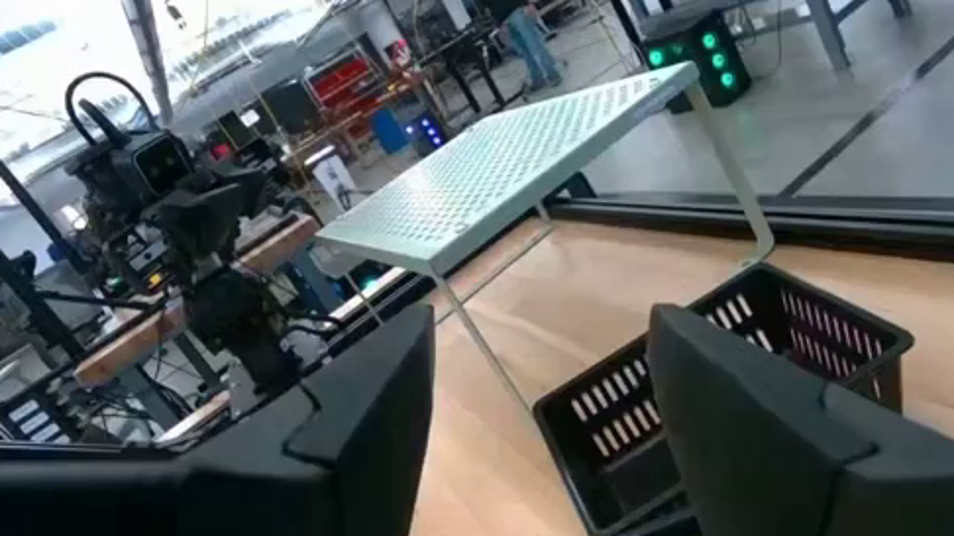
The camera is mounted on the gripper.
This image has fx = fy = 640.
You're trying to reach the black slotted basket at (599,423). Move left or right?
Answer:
right
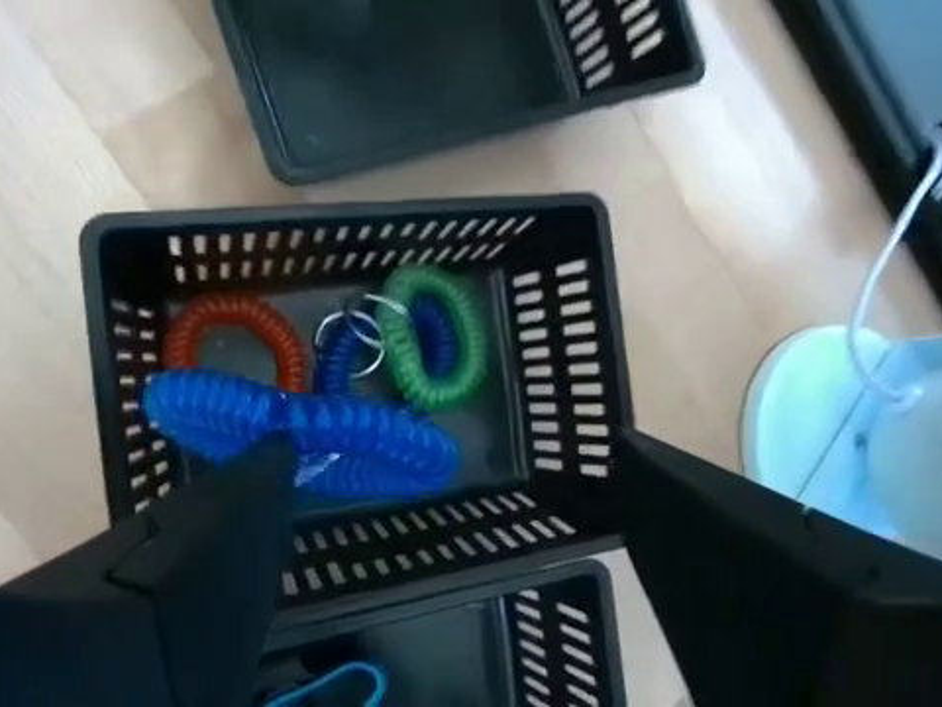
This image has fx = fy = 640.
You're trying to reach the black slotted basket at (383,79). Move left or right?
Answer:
left
